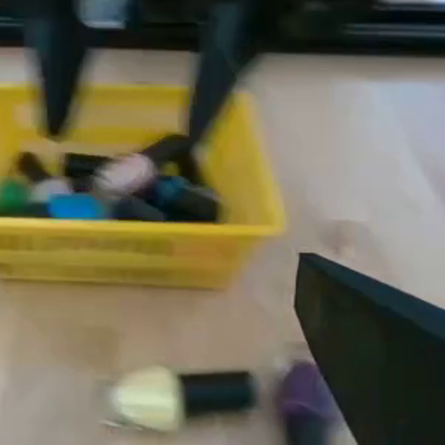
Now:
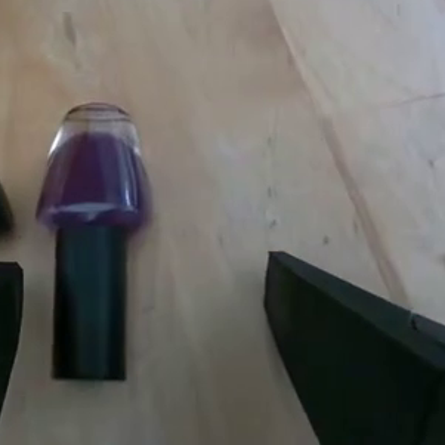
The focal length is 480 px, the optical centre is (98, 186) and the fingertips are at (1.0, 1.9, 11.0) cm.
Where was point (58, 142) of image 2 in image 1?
[285, 362]
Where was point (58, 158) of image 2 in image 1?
[284, 369]
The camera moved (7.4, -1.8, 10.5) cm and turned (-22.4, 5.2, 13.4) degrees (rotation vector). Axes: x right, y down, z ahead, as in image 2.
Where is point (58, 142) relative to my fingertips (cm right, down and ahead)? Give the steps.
Same point in image 1: (285, 362)
Lens distortion: small
Corrected for the turn = (285, 362) rotated by (22.4, -5.2, -13.4) degrees = (241, 127)
Shift in x = 241 - 58 = 183 px
Pixels from centre = 241 - 98 = 143 px
Depth = (focal length × move right - pixels from centre × move ahead) / shift = (480 × 7.4 - 143 × 10.5) / 183 = (3552 - 1501.5) / 183 = 2050.5 / 183 = 11.2 cm
Right of the camera = (x - centre x) × depth / focal length = (58 - 98) × 11.2 / 480 = -0.9 cm
Down from the camera = (y - centre y) × depth / focal length = (142 - 186) × 11.2 / 480 = -1.0 cm
Offset = (right, down, depth) - fingertips = (-0.9, -1.0, 11.2) - (1.0, 1.9, 11.0) = (-1.9, -2.9, 0.2) cm
Between the fingers? no
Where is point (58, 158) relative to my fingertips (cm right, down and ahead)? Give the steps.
Same point in image 1: (284, 369)
Lens distortion: small
Corrected for the turn = (284, 369) rotated by (22.4, -5.2, -13.4) degrees = (241, 134)
Shift in x = 241 - 58 = 183 px
Pixels from centre = 241 - 98 = 143 px
Depth = (focal length × move right - pixels from centre × move ahead) / shift = (480 × 7.4 - 143 × 10.5) / 183 = (3552 - 1501.5) / 183 = 2050.5 / 183 = 11.2 cm
Right of the camera = (x - centre x) × depth / focal length = (58 - 98) × 11.2 / 480 = -0.9 cm
Down from the camera = (y - centre y) × depth / focal length = (158 - 186) × 11.2 / 480 = -0.7 cm
Offset = (right, down, depth) - fingertips = (-0.9, -0.7, 11.2) - (1.0, 1.9, 11.0) = (-1.9, -2.6, 0.2) cm
Between the fingers? no
